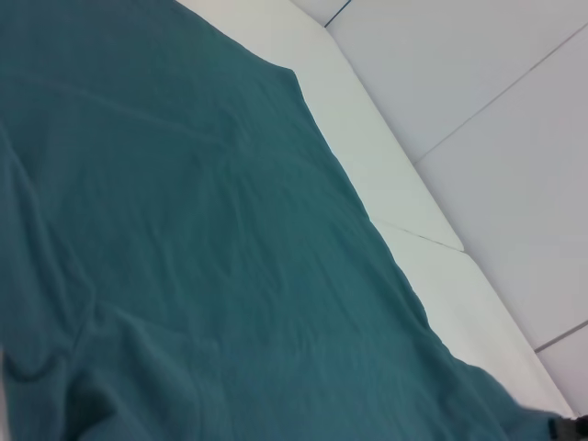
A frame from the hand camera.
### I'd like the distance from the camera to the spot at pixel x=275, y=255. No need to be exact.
It's 450 mm away.

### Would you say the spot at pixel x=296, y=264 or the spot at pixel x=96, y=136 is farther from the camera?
The spot at pixel x=296, y=264 lies farther out.

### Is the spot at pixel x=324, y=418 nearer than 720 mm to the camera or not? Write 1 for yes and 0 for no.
1

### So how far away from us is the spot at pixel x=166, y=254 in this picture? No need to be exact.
Its depth is about 352 mm.

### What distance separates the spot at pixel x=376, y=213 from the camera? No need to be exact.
About 708 mm.

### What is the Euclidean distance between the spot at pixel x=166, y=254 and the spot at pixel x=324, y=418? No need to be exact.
~148 mm

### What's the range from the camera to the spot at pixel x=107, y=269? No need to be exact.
307 mm or so.

